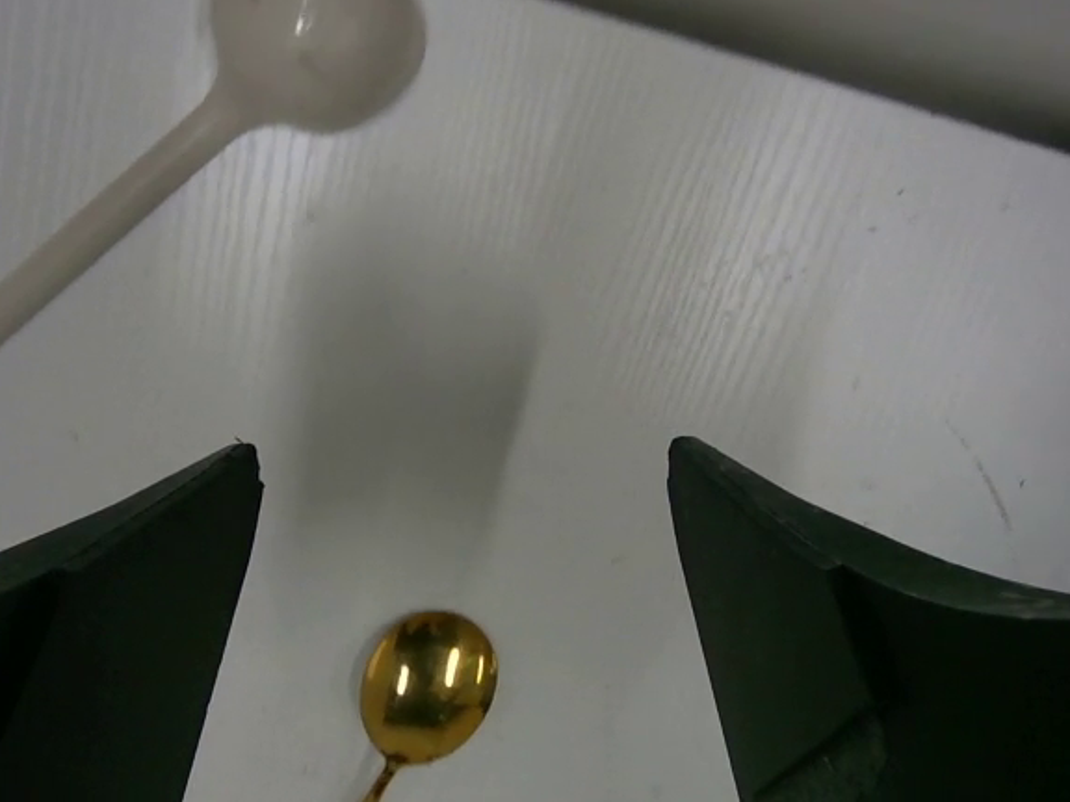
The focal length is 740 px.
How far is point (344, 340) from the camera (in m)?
0.20
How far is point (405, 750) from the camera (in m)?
0.22
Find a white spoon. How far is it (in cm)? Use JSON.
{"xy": [303, 0], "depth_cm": 15.5}
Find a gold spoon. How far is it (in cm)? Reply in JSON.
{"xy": [426, 680], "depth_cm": 21.7}
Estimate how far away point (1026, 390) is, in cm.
21.5
